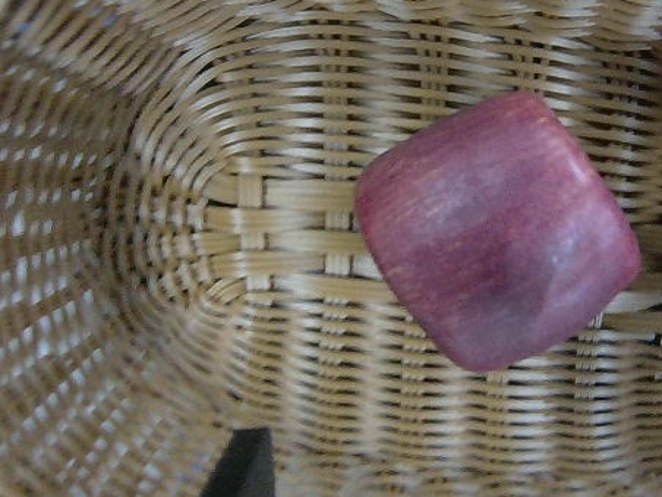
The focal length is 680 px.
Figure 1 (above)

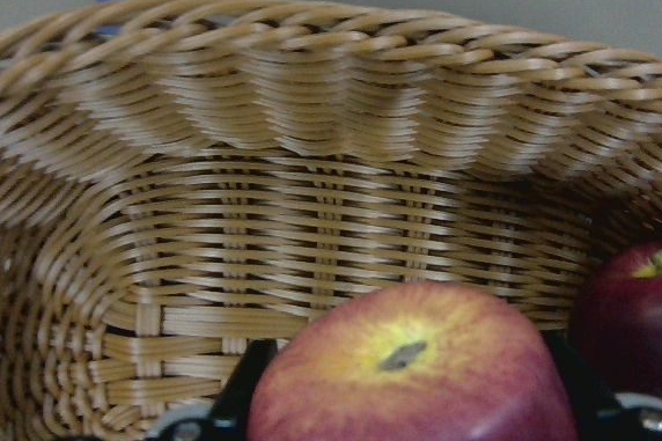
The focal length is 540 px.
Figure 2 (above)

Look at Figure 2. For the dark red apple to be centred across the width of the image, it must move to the left.
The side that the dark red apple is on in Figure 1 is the right.
